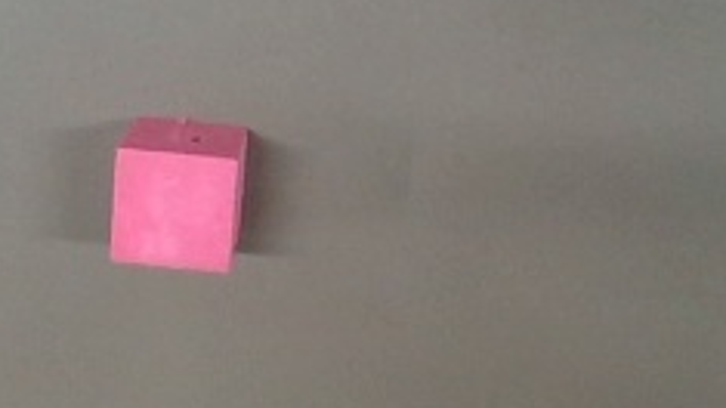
**The pinkish-red cube: how wide? (Unit: centimetres)**
6.1 cm.

**What is the depth value of the pinkish-red cube? (Unit: centimetres)**
58.4 cm.

